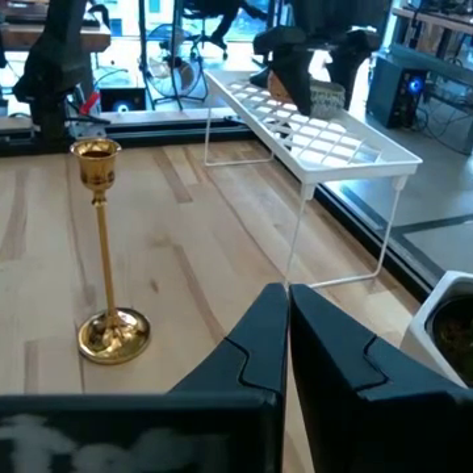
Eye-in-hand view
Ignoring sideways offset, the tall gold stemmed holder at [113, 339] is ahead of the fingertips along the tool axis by 0.228m.
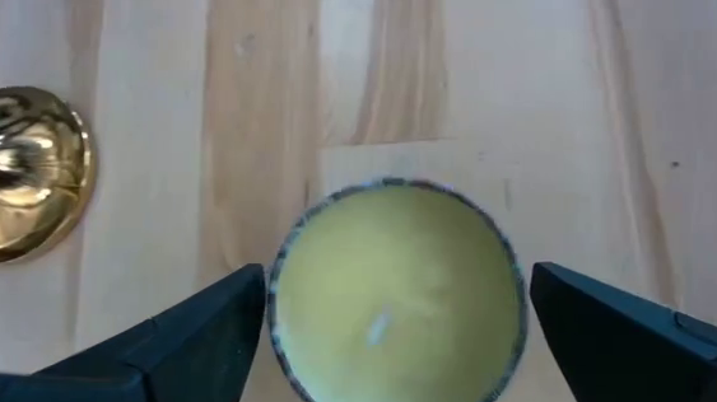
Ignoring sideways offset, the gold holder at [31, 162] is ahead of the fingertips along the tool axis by 0.042m.
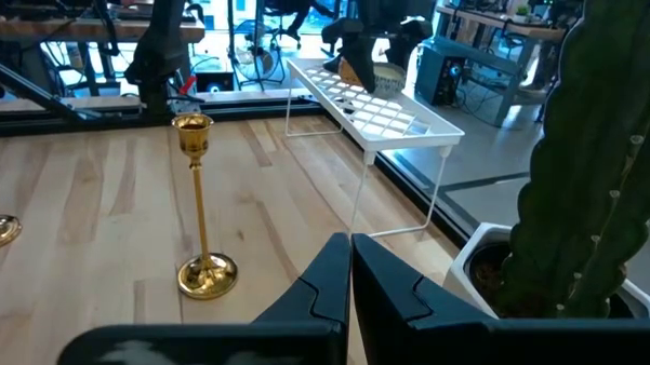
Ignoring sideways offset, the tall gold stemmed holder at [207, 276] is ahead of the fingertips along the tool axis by 0.230m.
